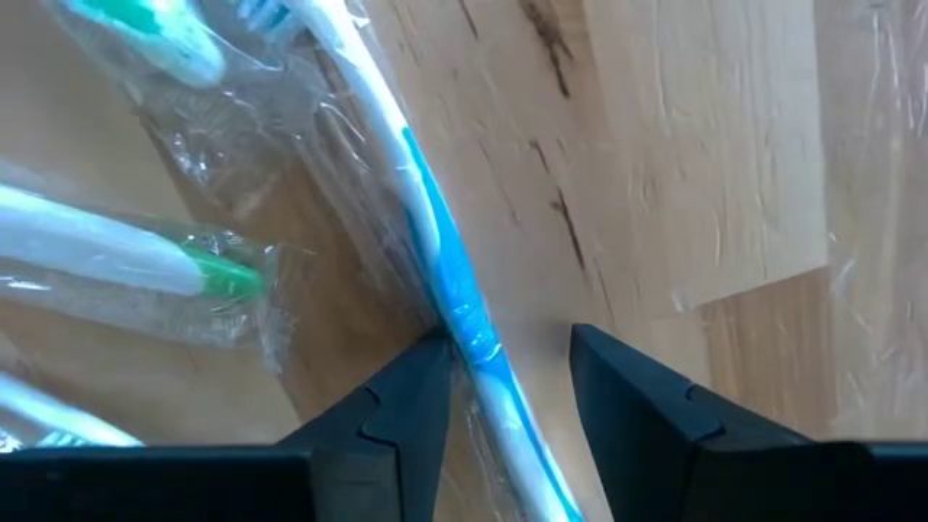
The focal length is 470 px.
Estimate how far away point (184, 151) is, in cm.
8.8
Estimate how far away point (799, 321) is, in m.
0.11
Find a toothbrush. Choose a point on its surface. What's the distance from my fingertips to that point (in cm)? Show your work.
Where the fingertips would meet: at (519, 340), depth ≈ 10.9 cm
Toothbrush: at (60, 238), depth ≈ 8.6 cm
Forward = object depth - fingertip depth = 8.6 - 10.9 = -2.3 cm
Right of the fingertips ≈ -8.7 cm
Down from the fingertips ≈ -2.2 cm
Straight-line distance = √(forward² + right² + down²) = √((-2.3)² + (-8.7)² + (-2.2)²) = 9.3 cm
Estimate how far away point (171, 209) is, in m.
0.09
